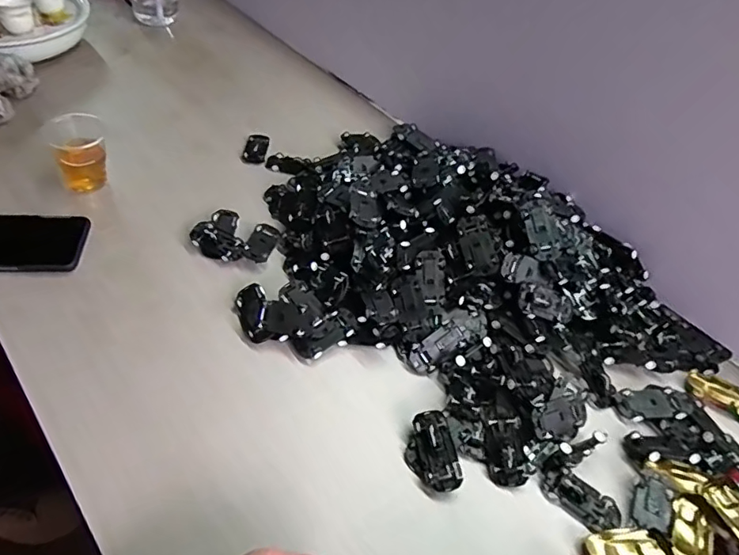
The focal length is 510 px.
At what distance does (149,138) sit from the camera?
2.326ft

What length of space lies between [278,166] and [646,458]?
0.511 meters

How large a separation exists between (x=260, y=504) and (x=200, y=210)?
1.085 ft

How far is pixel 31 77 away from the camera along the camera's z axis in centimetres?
63.8

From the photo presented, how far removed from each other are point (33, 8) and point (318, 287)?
63.1 cm

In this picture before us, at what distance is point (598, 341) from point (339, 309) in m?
0.271

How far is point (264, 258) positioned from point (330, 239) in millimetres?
76

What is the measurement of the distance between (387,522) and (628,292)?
34.6cm

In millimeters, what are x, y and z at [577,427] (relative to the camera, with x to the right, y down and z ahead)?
(186, 133, 489)

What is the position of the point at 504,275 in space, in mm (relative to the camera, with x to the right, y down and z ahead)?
(134, -3, 530)

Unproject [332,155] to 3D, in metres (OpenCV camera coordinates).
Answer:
(-0.051, -0.165, 0.680)

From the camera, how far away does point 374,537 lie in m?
0.417

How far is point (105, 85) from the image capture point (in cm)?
76.3

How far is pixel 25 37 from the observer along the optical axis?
69.2 cm

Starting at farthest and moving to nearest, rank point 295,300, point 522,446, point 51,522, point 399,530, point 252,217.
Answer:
point 51,522, point 252,217, point 295,300, point 522,446, point 399,530

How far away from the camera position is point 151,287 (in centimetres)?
52.1

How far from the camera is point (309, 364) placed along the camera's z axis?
494mm

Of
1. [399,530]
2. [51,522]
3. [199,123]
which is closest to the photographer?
[399,530]

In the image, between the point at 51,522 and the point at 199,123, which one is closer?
the point at 199,123

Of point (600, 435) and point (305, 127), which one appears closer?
point (600, 435)

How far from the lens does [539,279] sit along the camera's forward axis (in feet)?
1.771

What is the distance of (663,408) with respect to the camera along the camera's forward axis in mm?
522

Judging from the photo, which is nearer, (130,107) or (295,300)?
(295,300)
